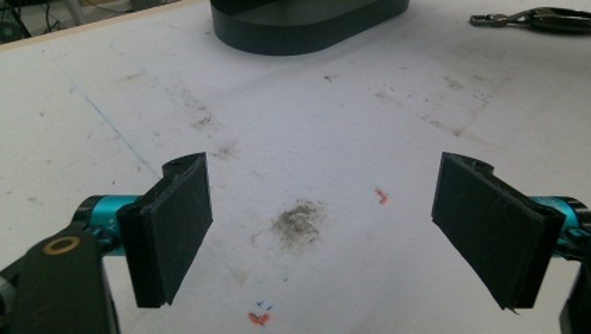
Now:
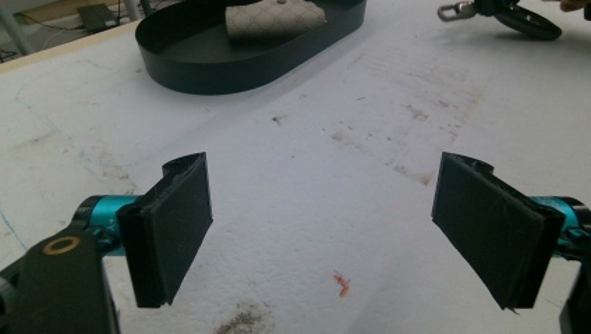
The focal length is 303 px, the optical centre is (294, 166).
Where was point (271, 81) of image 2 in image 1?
[322, 49]
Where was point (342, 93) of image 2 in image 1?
[385, 63]
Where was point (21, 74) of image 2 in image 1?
[112, 29]
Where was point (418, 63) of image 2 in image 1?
[458, 44]
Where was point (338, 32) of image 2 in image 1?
[384, 13]
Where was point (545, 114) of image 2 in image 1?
[577, 93]
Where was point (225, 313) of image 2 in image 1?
[287, 204]
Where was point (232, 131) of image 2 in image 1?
[289, 83]
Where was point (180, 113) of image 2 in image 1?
[245, 67]
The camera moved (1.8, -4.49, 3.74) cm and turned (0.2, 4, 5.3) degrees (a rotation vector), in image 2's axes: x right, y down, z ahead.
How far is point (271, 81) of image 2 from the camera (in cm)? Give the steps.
In image 1: (322, 49)
Lens distortion: small
Without the rotation = (322, 49) rotated by (-0.2, -4, -5.3) degrees = (290, 49)
Disparity in y = 49 − 81 = -32 px
Pixels from centre = 49 − 166 = -117 px
Depth = (focal length × move down − pixels from centre × move ahead) ÷ disparity = (303 × (-4.49) − (-117) × 3.74) ÷ (-32) = (-1360.47 − (-437.58)) ÷ (-32) = -922.89 ÷ (-32) = 28.8 cm
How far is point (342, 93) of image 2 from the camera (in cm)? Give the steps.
In image 1: (385, 63)
Lens distortion: small
Without the rotation = (385, 63) rotated by (-0.2, -4, -5.3) degrees = (353, 59)
Disparity in y = 59 − 93 = -34 px
Pixels from centre = 59 − 166 = -107 px
Depth = (focal length × move down − pixels from centre × move ahead) ÷ disparity = (303 × (-4.49) − (-107) × 3.74) ÷ (-34) = (-1360.47 − (-400.18)) ÷ (-34) = -960.29 ÷ (-34) = 28.2 cm
